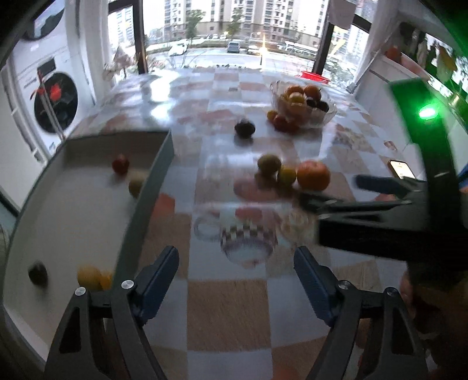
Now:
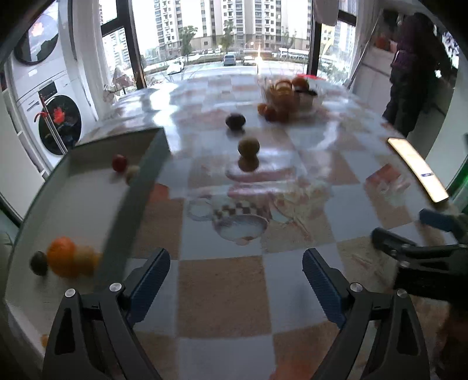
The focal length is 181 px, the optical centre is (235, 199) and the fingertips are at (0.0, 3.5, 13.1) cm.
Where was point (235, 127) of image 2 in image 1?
[244, 135]
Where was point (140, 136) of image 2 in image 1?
[145, 137]
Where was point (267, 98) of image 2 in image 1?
[278, 105]
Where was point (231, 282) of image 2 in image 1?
[236, 303]
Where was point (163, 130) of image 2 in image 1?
[170, 133]
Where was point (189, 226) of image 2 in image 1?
[197, 246]
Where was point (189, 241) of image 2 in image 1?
[197, 261]
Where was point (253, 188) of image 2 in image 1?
[260, 208]
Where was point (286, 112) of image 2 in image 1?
[296, 124]
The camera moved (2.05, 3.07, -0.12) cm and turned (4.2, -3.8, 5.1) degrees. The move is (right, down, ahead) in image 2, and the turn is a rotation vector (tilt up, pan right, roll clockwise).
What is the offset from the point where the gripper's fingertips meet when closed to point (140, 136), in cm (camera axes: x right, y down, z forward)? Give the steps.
Same point in image 1: (145, 137)
Lens distortion: too large to triangulate
Depth: about 20.8 cm
Right of the camera: about -12.7 cm
Down from the camera: about -8.5 cm
Offset = (right, down, depth) - fingertips = (-12.7, -8.5, 20.8) - (0.0, 3.5, 13.1) = (-12.7, -12.0, 7.7) cm
Between the fingers? no
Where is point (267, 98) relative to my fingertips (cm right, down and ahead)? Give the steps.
Same point in image 1: (278, 105)
Lens distortion: too large to triangulate
Depth: about 26.8 cm
Right of the camera: about 5.4 cm
Down from the camera: about -17.2 cm
Offset = (right, down, depth) - fingertips = (5.4, -17.2, 26.8) - (0.0, 3.5, 13.1) = (5.4, -20.7, 13.7) cm
Between the fingers? no
